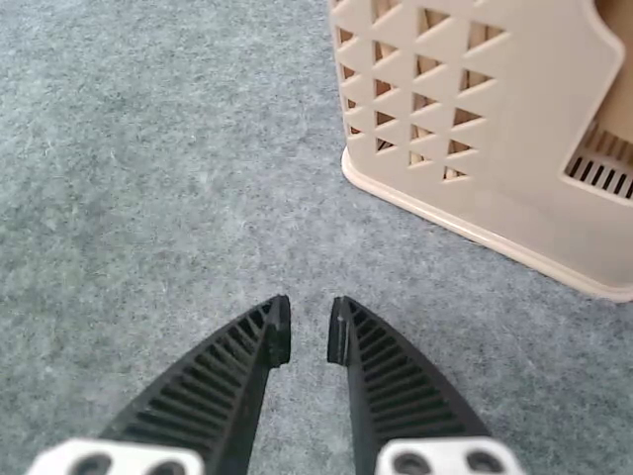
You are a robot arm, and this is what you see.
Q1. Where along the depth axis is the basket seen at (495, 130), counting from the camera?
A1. 14.5 centimetres

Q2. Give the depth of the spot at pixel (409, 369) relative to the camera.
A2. 10.4 centimetres

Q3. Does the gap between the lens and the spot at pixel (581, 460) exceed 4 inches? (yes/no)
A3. yes

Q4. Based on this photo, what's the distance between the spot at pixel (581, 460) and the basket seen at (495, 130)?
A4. 11.6 centimetres

